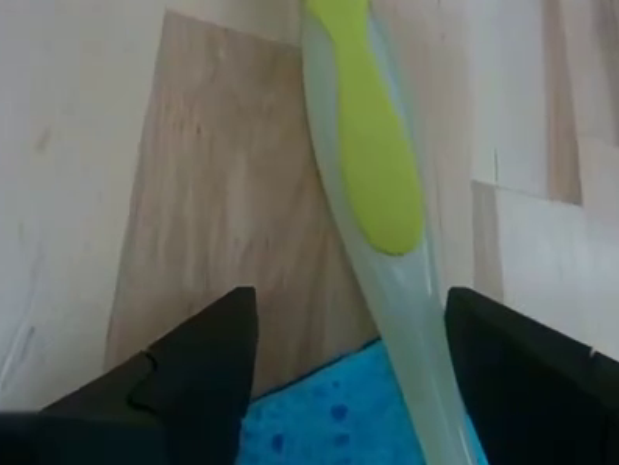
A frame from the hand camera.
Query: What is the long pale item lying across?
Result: It lies across the wooden surface and the blue spotted piece.
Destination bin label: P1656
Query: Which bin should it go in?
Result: It should go in bin P1656.
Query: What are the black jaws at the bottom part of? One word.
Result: Gripper
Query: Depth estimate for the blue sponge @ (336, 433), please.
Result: approximately 9.8cm
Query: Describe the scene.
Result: A long, pale, smooth item with a lime-green strip lies on a light wooden surface made of joined boards. A blue, spotted, sponge-like piece is at the bottom. Two black gripper fingers reach in from the lower left and right.
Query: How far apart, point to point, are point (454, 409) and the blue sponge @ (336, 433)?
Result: approximately 2.6cm
